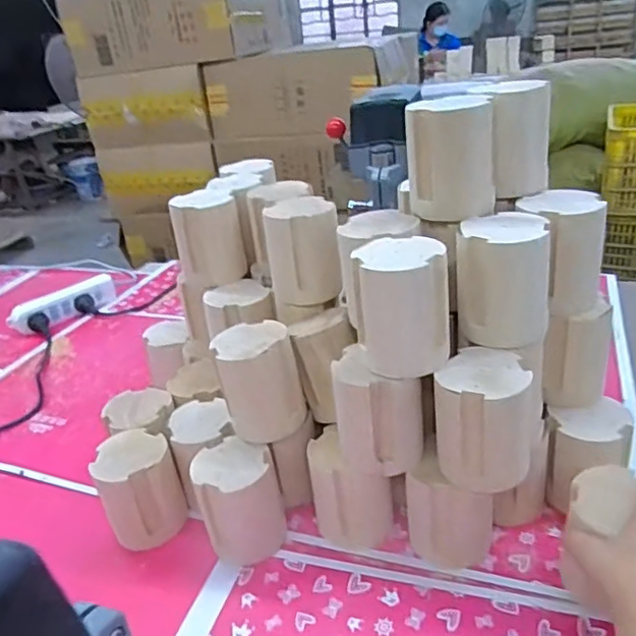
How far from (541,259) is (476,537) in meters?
0.27

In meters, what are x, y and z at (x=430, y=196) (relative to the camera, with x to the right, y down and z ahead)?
(0.104, -0.112, 0.537)

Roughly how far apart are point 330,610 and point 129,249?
1928mm

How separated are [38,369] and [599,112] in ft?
8.30

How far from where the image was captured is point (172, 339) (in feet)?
2.59

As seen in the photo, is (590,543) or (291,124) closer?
(590,543)

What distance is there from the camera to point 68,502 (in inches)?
26.67

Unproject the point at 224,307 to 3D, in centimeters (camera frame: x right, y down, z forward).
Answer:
(-10.6, -1.2, 66.0)

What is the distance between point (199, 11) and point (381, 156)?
4.444 ft

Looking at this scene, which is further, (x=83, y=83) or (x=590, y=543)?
(x=83, y=83)

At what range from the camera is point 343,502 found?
0.55 meters

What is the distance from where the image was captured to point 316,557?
23.00 inches

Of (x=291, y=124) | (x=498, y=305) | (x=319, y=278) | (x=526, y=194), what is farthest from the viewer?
(x=291, y=124)

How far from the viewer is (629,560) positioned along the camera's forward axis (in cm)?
40.5

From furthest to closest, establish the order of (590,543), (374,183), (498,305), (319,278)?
1. (374,183)
2. (319,278)
3. (498,305)
4. (590,543)

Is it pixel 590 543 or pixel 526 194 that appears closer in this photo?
pixel 590 543

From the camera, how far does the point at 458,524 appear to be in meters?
0.53

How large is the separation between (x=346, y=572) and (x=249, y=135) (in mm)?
1654

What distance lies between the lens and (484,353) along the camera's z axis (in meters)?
0.51

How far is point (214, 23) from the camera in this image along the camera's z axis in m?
1.84

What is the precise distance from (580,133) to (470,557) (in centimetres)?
253.3

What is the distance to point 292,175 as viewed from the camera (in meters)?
1.95

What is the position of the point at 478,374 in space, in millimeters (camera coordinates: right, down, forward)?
(134, 47, 485)
